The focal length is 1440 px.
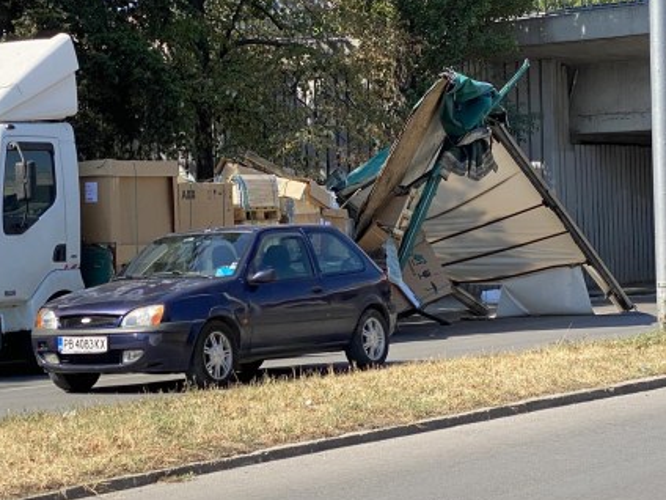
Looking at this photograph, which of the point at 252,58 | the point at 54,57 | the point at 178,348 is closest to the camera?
the point at 178,348

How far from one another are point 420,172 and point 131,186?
5891 mm

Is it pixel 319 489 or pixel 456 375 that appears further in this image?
pixel 456 375

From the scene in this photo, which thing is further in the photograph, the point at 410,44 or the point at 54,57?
the point at 410,44

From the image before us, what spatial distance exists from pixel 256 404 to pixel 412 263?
1186 centimetres

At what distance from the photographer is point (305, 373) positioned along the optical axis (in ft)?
50.3

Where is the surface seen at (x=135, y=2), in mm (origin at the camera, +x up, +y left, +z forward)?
(4645, 3697, 26723)

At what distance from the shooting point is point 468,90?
22291mm

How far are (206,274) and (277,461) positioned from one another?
4.64 metres

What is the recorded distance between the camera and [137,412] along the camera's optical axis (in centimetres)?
1095

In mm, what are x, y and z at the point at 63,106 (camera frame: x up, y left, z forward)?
(1745, 3276, 17319)

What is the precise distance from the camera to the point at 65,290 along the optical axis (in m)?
17.1

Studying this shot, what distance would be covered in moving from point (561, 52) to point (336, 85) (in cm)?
742

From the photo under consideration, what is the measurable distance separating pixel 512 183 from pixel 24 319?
31.6ft

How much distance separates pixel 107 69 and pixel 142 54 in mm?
826

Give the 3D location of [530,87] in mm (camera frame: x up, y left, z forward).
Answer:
(4114, -4974, 36647)

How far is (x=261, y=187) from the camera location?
20.9 metres

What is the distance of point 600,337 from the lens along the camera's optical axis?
63.8 feet

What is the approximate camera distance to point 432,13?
32.4 metres

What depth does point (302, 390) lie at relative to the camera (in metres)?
12.4

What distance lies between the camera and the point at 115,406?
453 inches

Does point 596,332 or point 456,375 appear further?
point 596,332

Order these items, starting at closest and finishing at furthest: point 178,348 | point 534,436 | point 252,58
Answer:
point 534,436 → point 178,348 → point 252,58
